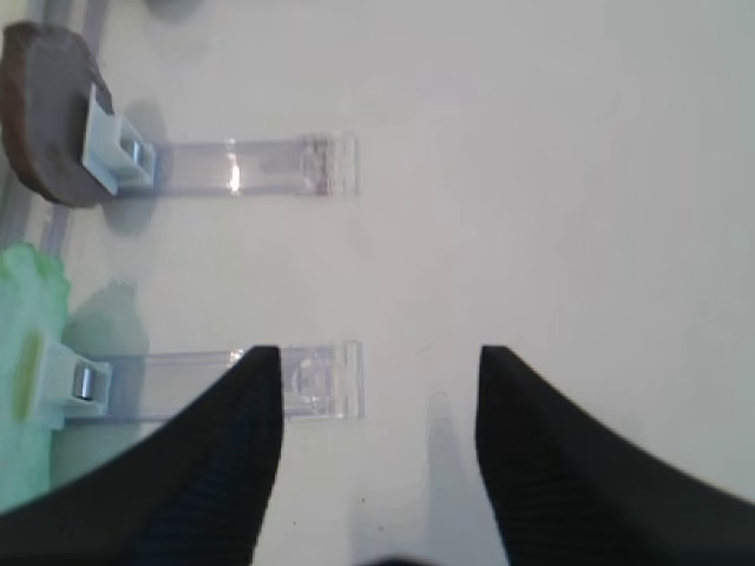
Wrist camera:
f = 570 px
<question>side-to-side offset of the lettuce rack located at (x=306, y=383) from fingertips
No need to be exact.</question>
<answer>4 centimeters to the left</answer>
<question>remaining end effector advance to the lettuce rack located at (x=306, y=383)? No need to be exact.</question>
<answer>15 centimeters</answer>
